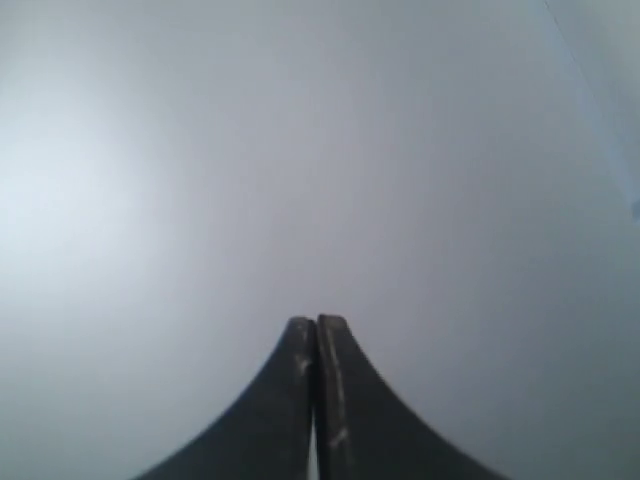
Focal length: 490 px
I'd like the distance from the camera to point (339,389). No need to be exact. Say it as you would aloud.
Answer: eight centimetres
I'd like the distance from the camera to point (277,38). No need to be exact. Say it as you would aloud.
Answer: fifty-three centimetres
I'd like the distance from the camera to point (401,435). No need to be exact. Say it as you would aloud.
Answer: seven centimetres
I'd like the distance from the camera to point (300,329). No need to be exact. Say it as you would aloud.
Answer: eleven centimetres
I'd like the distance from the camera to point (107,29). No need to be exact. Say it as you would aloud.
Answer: fifty-one centimetres
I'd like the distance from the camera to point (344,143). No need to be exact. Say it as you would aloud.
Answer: fifty-three centimetres
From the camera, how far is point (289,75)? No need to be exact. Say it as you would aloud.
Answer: fifty-two centimetres
